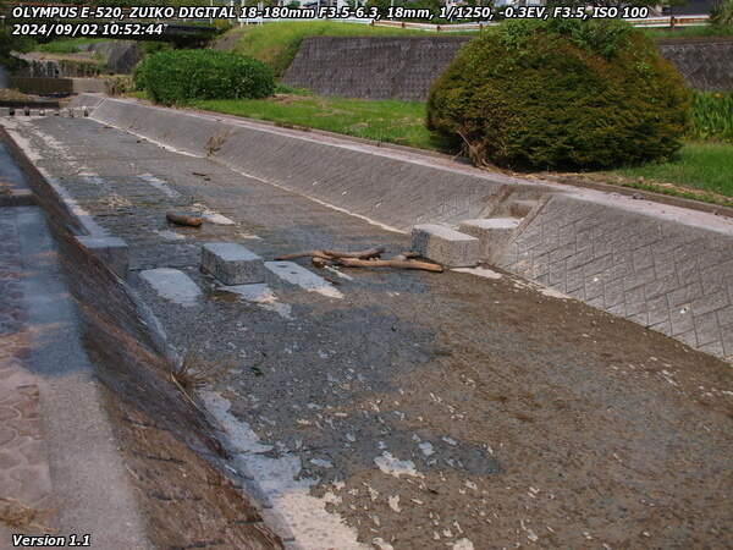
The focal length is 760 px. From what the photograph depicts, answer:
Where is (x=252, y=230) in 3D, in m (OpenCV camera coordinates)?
(-1.44, -0.56, 9.55)

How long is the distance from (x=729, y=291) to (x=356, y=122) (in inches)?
523

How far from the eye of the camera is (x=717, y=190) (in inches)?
353

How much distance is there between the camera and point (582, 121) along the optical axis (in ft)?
34.5

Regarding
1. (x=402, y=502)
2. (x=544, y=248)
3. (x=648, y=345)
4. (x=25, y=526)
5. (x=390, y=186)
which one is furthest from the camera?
(x=390, y=186)

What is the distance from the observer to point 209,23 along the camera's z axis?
52.4 meters

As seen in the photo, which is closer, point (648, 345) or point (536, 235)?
point (648, 345)

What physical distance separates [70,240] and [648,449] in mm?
4298

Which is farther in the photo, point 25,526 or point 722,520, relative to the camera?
point 722,520

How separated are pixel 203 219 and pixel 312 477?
6993mm

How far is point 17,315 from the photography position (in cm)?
349

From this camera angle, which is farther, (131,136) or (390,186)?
(131,136)

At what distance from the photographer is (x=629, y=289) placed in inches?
262

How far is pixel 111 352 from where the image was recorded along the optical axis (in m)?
3.45

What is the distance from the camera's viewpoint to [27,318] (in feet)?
11.4

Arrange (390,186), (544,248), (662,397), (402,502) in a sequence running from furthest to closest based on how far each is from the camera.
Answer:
(390,186)
(544,248)
(662,397)
(402,502)

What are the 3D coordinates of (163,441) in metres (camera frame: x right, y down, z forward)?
(-0.74, 0.61, 2.76)

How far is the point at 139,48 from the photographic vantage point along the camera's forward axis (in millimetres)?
65250

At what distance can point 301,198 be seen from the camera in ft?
40.2

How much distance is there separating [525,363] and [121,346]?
9.37ft

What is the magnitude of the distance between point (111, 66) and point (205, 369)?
6896 cm

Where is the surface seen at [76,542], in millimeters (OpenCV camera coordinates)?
(-757, 697, 1974)

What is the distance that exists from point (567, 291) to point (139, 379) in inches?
189
